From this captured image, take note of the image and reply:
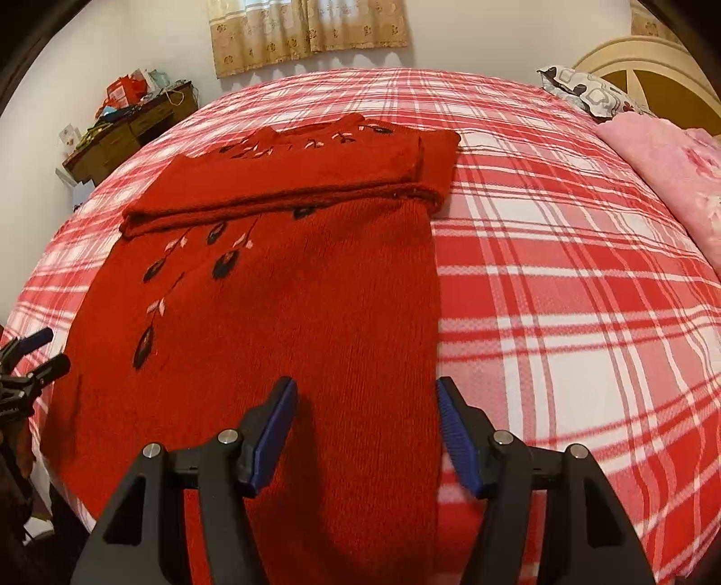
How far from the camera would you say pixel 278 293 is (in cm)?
14.8

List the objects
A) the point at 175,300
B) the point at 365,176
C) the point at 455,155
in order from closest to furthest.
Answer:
the point at 175,300, the point at 365,176, the point at 455,155

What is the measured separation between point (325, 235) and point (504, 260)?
118mm

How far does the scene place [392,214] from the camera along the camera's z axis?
180mm

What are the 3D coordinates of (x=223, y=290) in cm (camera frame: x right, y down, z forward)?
(-8.7, -1.2, 15.6)

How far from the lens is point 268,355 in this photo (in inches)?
5.09

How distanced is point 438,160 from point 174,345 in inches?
10.58

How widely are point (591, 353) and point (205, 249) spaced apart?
275 mm

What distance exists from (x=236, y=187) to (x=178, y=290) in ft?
0.404

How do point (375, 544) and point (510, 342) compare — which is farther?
point (510, 342)

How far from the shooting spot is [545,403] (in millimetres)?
101

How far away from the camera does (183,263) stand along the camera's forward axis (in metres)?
0.190

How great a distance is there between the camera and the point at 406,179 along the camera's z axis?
0.191 meters

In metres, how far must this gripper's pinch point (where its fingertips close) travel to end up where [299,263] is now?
0.080

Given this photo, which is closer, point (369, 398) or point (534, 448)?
point (534, 448)

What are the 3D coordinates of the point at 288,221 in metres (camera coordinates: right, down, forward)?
(-0.058, -0.067, 0.199)

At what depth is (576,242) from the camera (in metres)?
0.166

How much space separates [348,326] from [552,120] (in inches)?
25.10

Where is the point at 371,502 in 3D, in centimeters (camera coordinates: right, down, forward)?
(0.3, 7.7, 9.0)

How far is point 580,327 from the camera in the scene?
0.120 meters

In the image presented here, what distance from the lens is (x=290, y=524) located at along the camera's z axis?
0.086 m

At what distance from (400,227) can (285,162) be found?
0.556ft

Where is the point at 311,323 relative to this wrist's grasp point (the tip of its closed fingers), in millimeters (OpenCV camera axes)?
(-27, -29, 7)

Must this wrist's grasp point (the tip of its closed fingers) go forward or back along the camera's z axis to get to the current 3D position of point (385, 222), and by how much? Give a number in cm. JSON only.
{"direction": "forward", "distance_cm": 4.6}

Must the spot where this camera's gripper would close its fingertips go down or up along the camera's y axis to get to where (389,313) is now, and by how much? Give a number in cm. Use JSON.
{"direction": "up", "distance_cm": 3.4}

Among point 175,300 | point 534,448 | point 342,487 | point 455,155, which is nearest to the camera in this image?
point 534,448

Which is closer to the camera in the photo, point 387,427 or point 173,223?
point 387,427
